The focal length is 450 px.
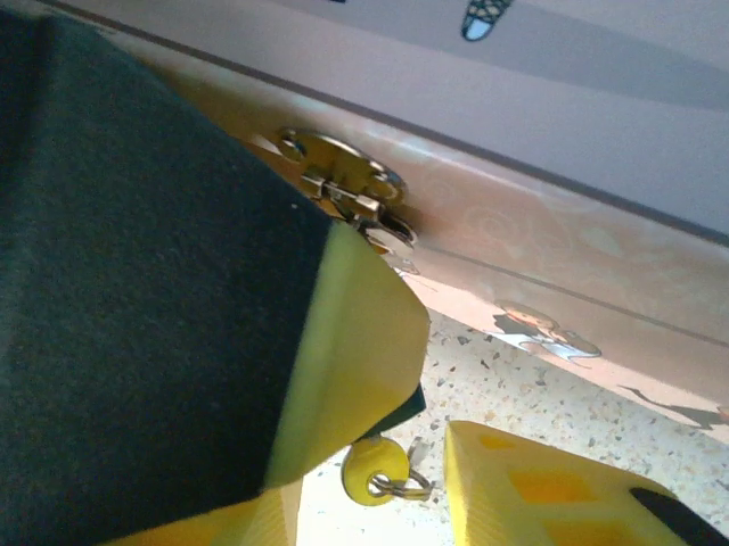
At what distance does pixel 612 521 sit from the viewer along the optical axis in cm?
5.8

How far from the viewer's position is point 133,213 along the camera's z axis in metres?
0.044

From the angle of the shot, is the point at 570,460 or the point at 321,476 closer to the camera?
the point at 570,460

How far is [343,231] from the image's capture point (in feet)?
0.178

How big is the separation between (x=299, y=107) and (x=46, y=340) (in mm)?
40

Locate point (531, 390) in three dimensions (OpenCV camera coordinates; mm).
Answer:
(61, 42, 164)

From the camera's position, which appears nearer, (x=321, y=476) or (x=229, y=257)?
(x=229, y=257)

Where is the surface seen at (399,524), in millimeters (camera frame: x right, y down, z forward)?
(13, 94, 169)

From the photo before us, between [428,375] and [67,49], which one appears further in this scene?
[428,375]

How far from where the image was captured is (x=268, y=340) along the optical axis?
0.171 ft

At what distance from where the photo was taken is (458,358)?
17.1cm

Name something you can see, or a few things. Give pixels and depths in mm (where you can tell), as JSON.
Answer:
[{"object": "key", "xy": [376, 471]}, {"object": "padlock", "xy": [387, 234], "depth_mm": 81}, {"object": "brass hasp", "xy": [336, 171], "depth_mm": 70}]

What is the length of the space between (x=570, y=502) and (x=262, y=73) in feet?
0.237

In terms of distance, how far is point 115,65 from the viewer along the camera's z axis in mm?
42

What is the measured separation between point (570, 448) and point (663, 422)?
0.032 m

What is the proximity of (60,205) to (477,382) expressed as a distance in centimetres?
15.2

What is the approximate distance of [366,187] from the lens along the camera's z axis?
70mm

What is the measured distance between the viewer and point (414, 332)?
0.253ft
